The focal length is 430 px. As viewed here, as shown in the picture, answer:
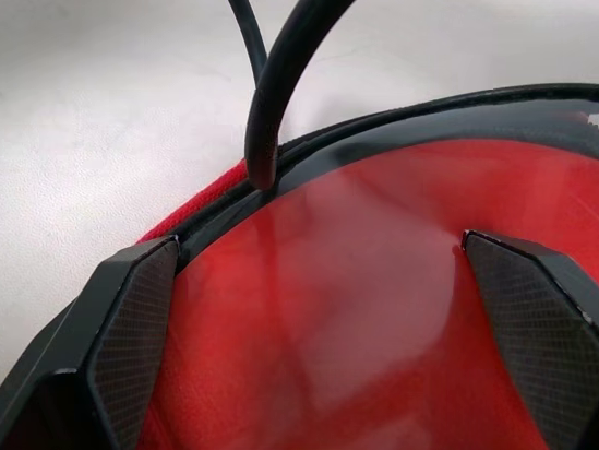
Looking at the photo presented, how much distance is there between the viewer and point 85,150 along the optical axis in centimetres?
12.2

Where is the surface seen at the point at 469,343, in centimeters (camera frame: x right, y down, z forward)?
(3.6, 2.5, 9.4)

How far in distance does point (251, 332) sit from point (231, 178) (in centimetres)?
3.7

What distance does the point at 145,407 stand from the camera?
0.073 meters

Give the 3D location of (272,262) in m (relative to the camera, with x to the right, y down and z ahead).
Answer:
(-0.006, 0.009, 0.099)

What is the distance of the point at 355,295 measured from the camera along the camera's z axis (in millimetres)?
99

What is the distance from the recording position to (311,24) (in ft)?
0.219

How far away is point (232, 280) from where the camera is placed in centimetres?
9.6

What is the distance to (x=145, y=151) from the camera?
0.124 meters

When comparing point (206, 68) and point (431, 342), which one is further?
point (206, 68)

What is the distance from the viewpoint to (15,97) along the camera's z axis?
0.430ft

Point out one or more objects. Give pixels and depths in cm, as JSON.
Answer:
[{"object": "paddle", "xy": [370, 309], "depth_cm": 9.7}]

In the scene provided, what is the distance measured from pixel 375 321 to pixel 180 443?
0.046 m

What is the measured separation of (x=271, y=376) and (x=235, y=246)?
0.029 meters

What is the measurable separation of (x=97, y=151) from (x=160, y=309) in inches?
2.47

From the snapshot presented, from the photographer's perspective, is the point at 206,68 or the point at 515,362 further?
the point at 206,68

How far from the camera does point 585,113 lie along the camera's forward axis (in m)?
0.127
